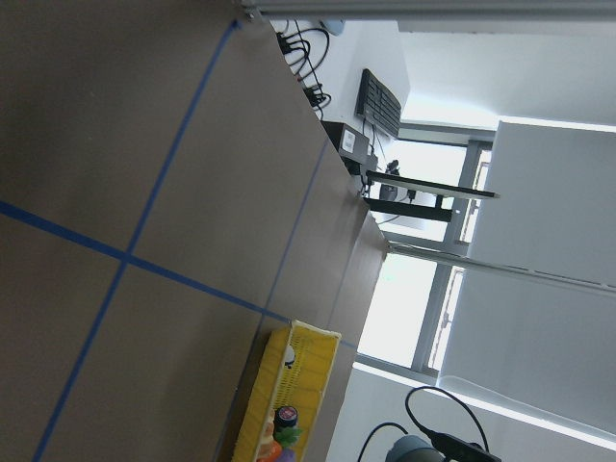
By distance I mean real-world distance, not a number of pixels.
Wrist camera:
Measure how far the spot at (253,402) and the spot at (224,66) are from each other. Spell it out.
Six hundred twenty-nine millimetres
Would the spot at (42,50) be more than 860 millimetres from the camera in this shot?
Nope
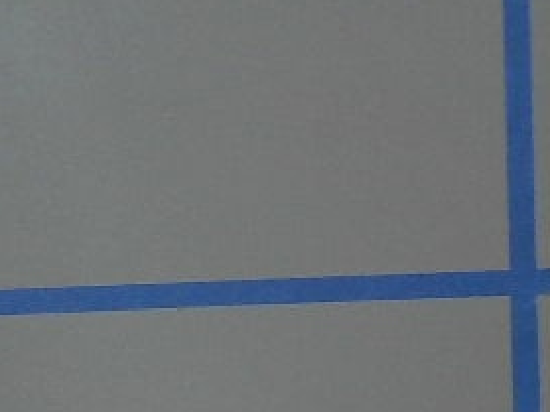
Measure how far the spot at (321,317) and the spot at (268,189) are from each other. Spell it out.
Fifty-five millimetres
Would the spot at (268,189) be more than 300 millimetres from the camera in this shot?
Yep
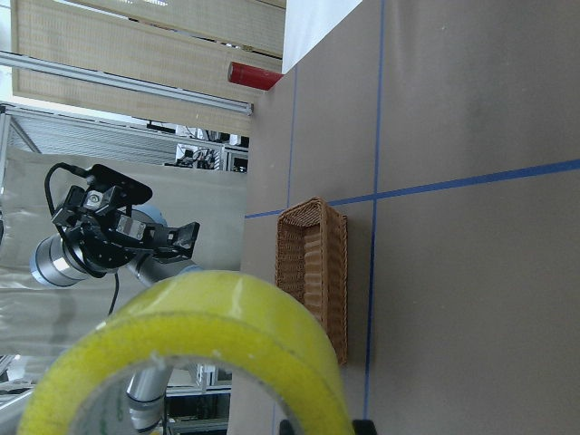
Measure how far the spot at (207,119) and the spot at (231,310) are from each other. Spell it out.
One thousand nine hundred forty-four millimetres
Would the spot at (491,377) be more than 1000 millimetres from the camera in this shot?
Nope
